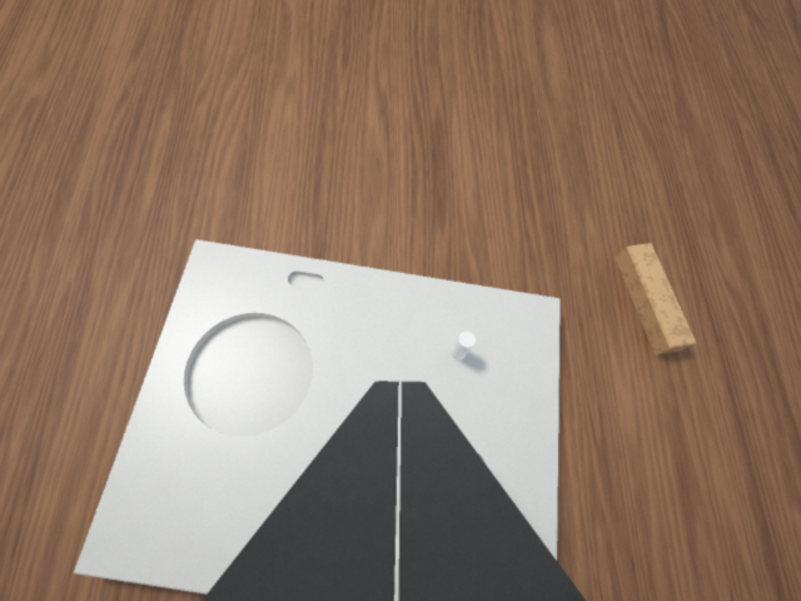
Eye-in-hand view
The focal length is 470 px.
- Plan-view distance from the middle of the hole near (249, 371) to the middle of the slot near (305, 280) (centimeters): 4.8cm
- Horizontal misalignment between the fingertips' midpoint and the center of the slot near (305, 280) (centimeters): 7.4cm
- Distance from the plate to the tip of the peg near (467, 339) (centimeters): 2.0cm
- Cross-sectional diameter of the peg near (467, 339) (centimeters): 0.7cm
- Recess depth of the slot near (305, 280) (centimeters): 0.4cm
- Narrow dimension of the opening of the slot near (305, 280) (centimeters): 0.8cm
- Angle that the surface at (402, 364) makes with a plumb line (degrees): 90°
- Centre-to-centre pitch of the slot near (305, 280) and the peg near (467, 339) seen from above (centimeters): 7.7cm
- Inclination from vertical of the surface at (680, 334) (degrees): 90°
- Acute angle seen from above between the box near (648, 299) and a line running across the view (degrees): 79°
